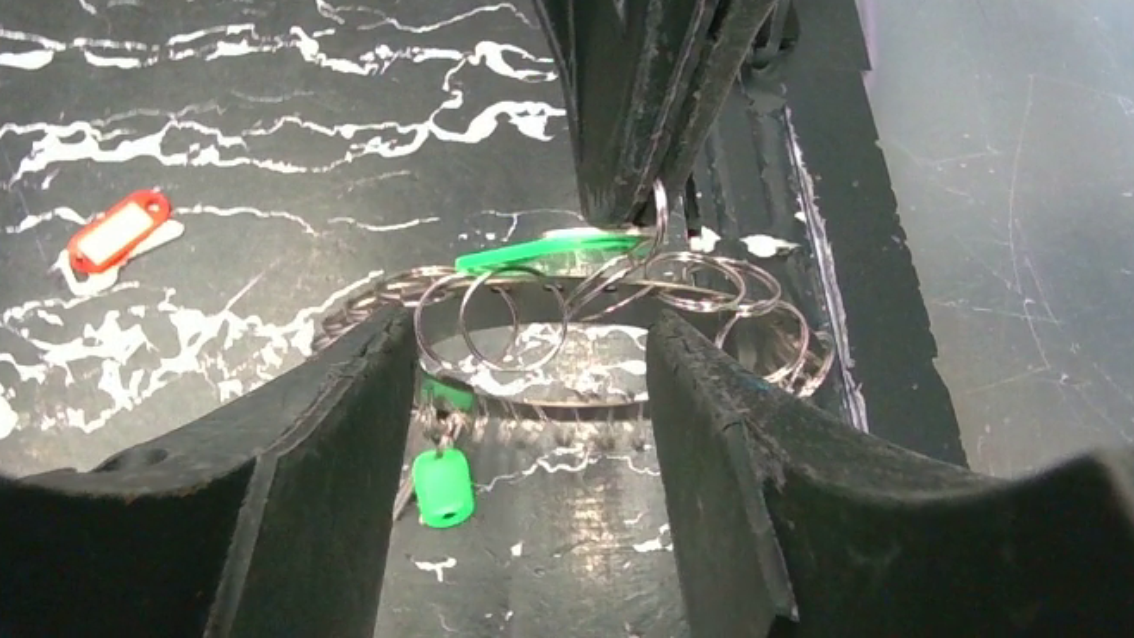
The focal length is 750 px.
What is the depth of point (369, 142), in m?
0.39
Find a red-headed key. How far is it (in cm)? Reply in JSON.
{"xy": [99, 249], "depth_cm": 33.7}
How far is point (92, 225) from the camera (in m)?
0.34
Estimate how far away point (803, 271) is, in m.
0.40
